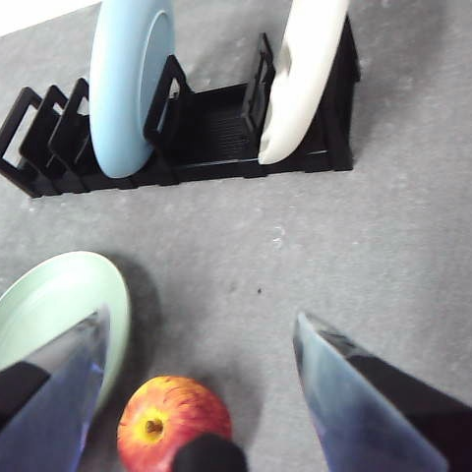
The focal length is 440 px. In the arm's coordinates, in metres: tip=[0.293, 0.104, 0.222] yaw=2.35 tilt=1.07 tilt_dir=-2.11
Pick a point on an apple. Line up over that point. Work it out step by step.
Apple: pixel (170, 418)
Spot straight below the gripper: (329, 456)
Gap right in the picture ~ -0.084 m
Gap up in the picture ~ 0.016 m
Picture right, in the arm's axes = (cos(yaw), sin(yaw)) = (cos(2.35), sin(2.35)) = (-0.703, 0.711)
Picture up, in the arm's axes = (-sin(yaw), cos(yaw)) = (-0.711, -0.703)
Move = gap right * picture right + gap up * picture up = -0.084 * (-0.703, 0.711) + 0.016 * (-0.711, -0.703) = (0.048, -0.071) m
Goal = tip + move = (0.293, 0.104) + (0.048, -0.071) = (0.341, 0.033) m
Distance to move = sqrt(0.048**2 + (-0.071)**2) = 0.086 m
Lined up before moving (within 0.02 m)? 0.086 >= 0.02, so no
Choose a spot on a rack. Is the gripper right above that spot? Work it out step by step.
Rack: pixel (205, 129)
Spot straight below the gripper: (329, 456)
Gap right in the picture ~ -0.076 m
Gap up in the picture ~ 0.323 m
Picture right, in the arm's axes = (cos(yaw), sin(yaw)) = (cos(2.35), sin(2.35)) = (-0.703, 0.711)
Picture up, in the arm's axes = (-sin(yaw), cos(yaw)) = (-0.711, -0.703)
Move = gap right * picture right + gap up * picture up = -0.076 * (-0.703, 0.711) + 0.323 * (-0.711, -0.703) = (-0.176, -0.281) m
Goal = tip + move = (0.293, 0.104) + (-0.176, -0.281) = (0.117, -0.177) m
Distance to move = sqrt((-0.176)**2 + (-0.281)**2) = 0.332 m
Lined up (within 0.02 m)? 0.332 >= 0.02, so no
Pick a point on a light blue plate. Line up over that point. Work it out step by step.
Light blue plate: pixel (131, 83)
Spot straight below the gripper: (329, 456)
Gap right in the picture ~ -0.089 m
Gap up in the picture ~ 0.250 m
Picture right, in the arm's axes = (cos(yaw), sin(yaw)) = (cos(2.35), sin(2.35)) = (-0.703, 0.711)
Picture up, in the arm's axes = (-sin(yaw), cos(yaw)) = (-0.711, -0.703)
Move = gap right * picture right + gap up * picture up = -0.089 * (-0.703, 0.711) + 0.250 * (-0.711, -0.703) = (-0.115, -0.239) m
Goal = tip + move = (0.293, 0.104) + (-0.115, -0.239) = (0.178, -0.135) m
Distance to move = sqrt((-0.115)**2 + (-0.239)**2) = 0.265 m
Lined up before moving (within 0.02 m)? 0.265 >= 0.02, so no
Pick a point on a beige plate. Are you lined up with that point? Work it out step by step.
Beige plate: pixel (298, 74)
Spot straight below the gripper: (329, 456)
Gap right in the picture ~ 0.038 m (as if seen from straight overhead; perspective puts the point's pixel left of the landing spot)
Gap up in the picture ~ 0.191 m
Picture right, in the arm's axes = (cos(yaw), sin(yaw)) = (cos(2.35), sin(2.35)) = (-0.703, 0.711)
Picture up, in the arm's axes = (-sin(yaw), cos(yaw)) = (-0.711, -0.703)
Move = gap right * picture right + gap up * picture up = 0.038 * (-0.703, 0.711) + 0.191 * (-0.711, -0.703) = (-0.163, -0.107) m
Goal = tip + move = (0.293, 0.104) + (-0.163, -0.107) = (0.130, -0.003) m
Distance to move = sqrt((-0.163)**2 + (-0.107)**2) = 0.195 m
Lined up (within 0.02 m)? 0.195 >= 0.02, so no
